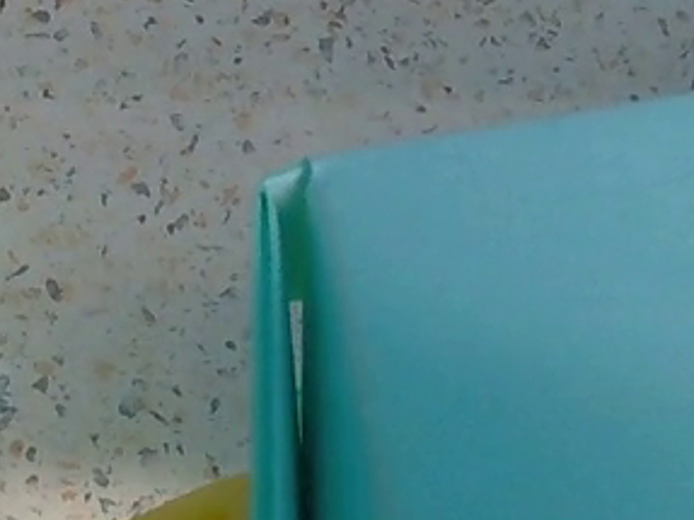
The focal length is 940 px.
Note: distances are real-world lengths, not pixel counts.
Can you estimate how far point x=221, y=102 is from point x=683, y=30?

89 mm

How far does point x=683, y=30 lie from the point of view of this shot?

178 mm

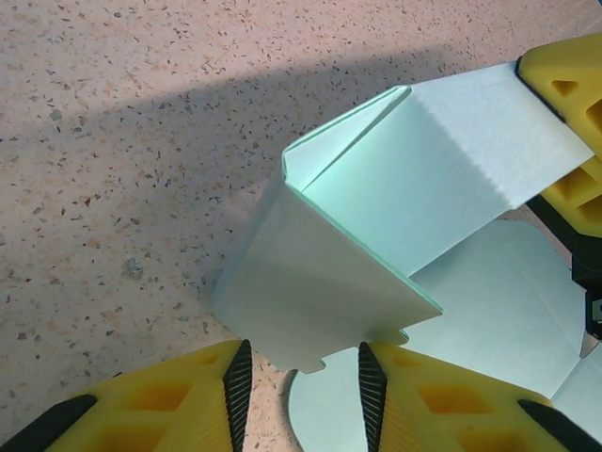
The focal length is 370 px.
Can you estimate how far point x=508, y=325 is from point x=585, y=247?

116 mm

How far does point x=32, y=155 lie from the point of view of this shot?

140 mm

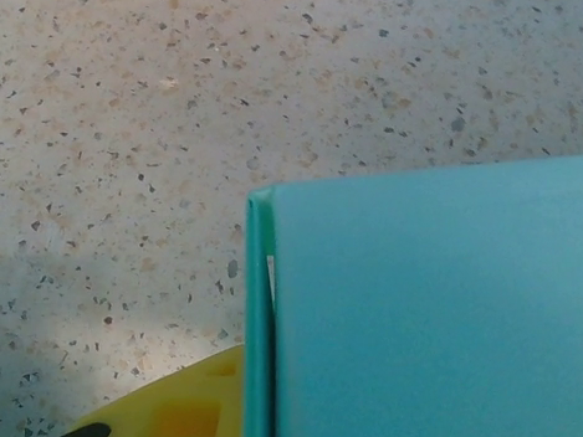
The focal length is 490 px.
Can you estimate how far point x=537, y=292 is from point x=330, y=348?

23 mm

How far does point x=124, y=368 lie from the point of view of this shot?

147 mm

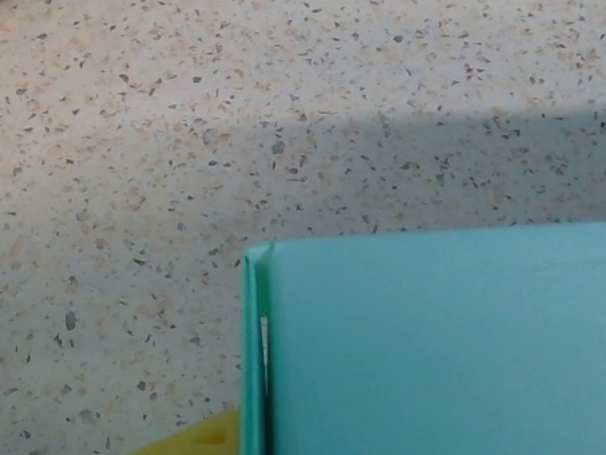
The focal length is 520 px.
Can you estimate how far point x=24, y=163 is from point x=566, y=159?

181 mm

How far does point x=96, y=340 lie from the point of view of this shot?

149 mm

